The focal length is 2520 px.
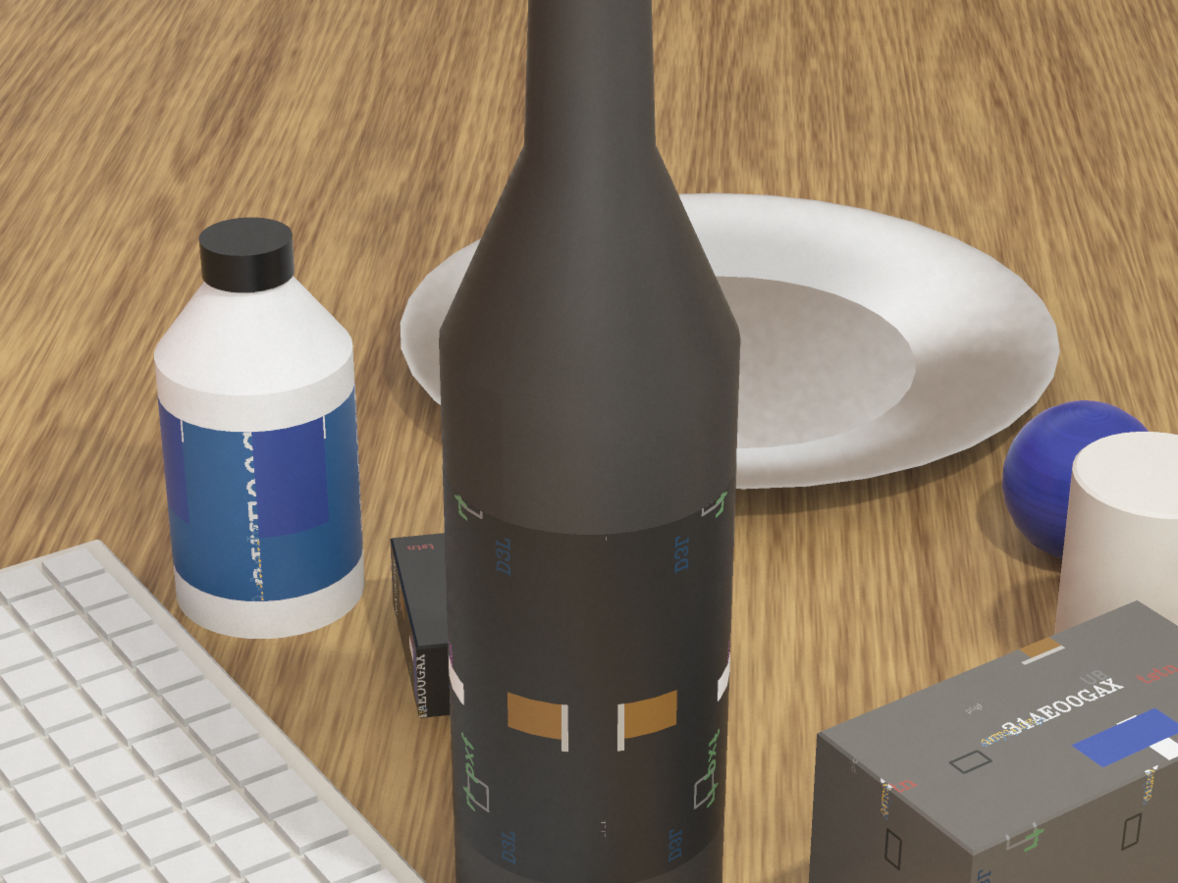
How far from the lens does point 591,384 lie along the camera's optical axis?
602 mm

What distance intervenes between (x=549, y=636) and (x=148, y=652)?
22.1 cm

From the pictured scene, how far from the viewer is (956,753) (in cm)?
66.2

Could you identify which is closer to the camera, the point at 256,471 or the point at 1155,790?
the point at 1155,790

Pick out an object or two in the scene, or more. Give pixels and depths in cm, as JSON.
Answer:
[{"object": "bottle", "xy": [259, 443], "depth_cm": 81.4}]

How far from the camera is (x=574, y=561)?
62.4 centimetres

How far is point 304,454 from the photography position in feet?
2.695

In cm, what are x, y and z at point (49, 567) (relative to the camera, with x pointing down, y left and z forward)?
(4.3, 18.3, 85.8)

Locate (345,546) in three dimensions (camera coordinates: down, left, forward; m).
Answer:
(0.036, 0.082, 0.852)

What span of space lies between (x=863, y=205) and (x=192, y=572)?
438mm

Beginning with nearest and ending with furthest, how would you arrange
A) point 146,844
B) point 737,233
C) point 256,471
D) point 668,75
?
point 146,844
point 256,471
point 737,233
point 668,75

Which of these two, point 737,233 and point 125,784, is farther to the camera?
point 737,233

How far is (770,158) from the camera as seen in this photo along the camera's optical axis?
3.984ft

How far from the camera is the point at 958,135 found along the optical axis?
4.066 feet

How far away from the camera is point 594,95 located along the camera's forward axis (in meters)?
0.589

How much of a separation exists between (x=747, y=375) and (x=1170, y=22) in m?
0.496

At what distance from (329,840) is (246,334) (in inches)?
6.76

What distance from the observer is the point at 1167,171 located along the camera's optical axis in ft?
3.941
